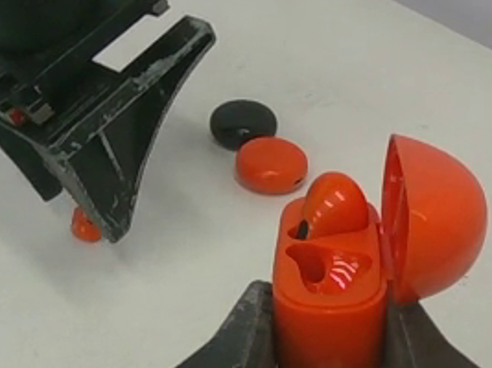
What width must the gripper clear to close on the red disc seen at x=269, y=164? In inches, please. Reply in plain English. That'd be about 1.8 in.
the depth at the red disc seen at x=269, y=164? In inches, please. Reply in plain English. Roughly 18.8 in.
